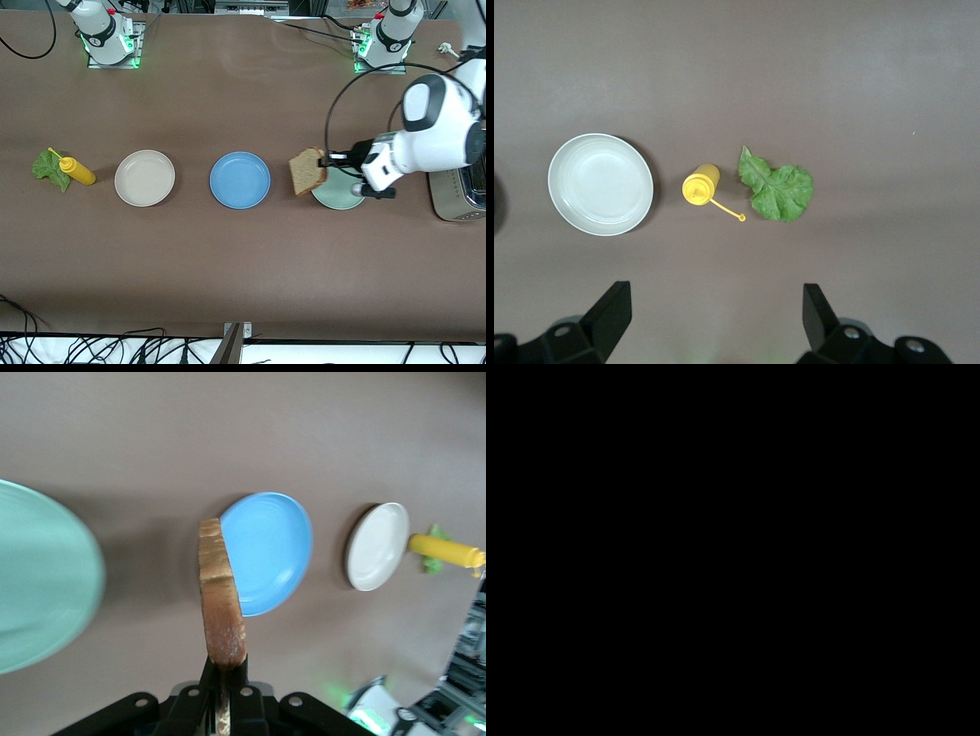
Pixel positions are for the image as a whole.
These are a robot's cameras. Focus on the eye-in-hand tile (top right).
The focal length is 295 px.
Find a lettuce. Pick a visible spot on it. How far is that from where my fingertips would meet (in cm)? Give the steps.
Where the fingertips would meet: at (719, 290), depth ≈ 16.4 cm
Lettuce: at (778, 190), depth ≈ 55.9 cm
Ahead = object depth - fingertip depth = 55.9 - 16.4 = 39.5 cm
Right of the fingertips ≈ 8.6 cm
Down from the fingertips ≈ -4.7 cm
Straight-line distance = √(ahead² + right² + down²) = √(39.5² + 8.6² + (-4.7)²) = 40.7 cm
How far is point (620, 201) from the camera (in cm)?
57.4
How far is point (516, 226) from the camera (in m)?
0.592
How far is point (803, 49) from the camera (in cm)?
52.1
